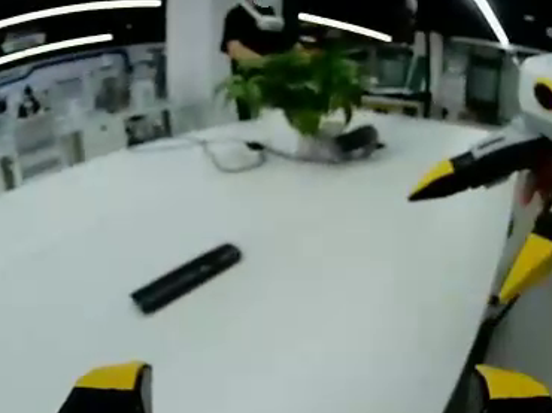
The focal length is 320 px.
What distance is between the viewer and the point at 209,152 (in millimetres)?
931

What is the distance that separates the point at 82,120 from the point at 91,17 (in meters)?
1.922

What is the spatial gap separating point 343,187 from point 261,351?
41.8 centimetres

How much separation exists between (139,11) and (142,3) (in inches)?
4.53

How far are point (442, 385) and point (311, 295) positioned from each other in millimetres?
167

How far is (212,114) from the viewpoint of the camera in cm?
311.9

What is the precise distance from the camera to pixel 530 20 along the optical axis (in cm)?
269.4

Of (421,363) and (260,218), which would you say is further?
(260,218)

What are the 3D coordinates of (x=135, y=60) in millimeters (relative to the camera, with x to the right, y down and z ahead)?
(-1832, -1828, 3420)

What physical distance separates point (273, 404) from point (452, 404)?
0.143m

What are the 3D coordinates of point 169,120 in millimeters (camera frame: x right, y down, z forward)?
(-1171, -928, 3209)

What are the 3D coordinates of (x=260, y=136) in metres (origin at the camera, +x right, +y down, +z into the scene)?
(-0.058, -0.246, 1.098)

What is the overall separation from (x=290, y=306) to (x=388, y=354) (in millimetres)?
113

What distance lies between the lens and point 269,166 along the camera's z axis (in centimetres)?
76.7

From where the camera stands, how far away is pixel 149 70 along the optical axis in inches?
135.89

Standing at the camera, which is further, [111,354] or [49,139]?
[49,139]

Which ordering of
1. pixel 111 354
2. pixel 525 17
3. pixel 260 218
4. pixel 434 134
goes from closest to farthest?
pixel 111 354 < pixel 260 218 < pixel 434 134 < pixel 525 17

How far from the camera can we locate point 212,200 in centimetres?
58.6

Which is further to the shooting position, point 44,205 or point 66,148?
point 66,148

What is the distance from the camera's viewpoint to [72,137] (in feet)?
8.205

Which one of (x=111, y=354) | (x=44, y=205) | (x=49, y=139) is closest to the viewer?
(x=111, y=354)

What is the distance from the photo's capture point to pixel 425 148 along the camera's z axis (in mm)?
904

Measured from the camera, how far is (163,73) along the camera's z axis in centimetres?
357.9
